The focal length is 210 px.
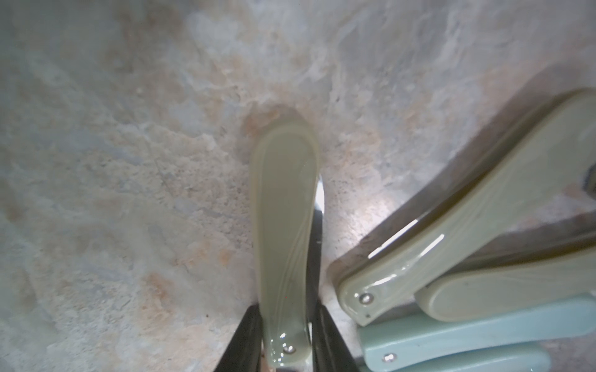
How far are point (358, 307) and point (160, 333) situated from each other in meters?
0.088

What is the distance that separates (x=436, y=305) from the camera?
0.254 ft

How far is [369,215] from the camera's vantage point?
2.83 inches

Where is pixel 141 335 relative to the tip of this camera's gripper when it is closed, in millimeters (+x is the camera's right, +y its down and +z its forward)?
(-68, 10, 0)

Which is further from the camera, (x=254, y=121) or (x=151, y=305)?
(x=151, y=305)

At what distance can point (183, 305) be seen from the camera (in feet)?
0.289

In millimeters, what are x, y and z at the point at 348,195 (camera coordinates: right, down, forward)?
(19, 0, 70)

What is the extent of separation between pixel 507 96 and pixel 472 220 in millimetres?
35

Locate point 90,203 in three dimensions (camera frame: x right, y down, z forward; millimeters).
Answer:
(-68, 3, 71)

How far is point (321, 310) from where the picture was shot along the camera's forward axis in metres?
0.086

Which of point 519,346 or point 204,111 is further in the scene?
point 519,346

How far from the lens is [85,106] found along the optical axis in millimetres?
60

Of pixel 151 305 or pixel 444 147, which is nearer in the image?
pixel 444 147

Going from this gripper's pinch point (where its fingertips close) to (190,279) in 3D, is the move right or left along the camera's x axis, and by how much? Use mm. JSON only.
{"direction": "left", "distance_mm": 40}

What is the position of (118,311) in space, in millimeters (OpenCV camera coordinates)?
(-74, 47, 89)

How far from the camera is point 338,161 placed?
0.066 metres

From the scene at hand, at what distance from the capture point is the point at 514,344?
0.287ft

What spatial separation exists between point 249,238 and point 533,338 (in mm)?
119

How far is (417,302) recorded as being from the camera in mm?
82

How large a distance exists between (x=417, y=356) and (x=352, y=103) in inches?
3.87

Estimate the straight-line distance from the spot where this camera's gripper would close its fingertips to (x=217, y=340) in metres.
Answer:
0.036

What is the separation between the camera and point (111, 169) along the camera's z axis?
0.067 metres

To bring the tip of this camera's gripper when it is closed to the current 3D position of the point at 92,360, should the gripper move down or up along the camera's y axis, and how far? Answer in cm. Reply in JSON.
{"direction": "down", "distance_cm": 2.6}

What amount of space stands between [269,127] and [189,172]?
29 mm

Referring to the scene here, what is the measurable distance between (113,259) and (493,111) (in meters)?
0.136
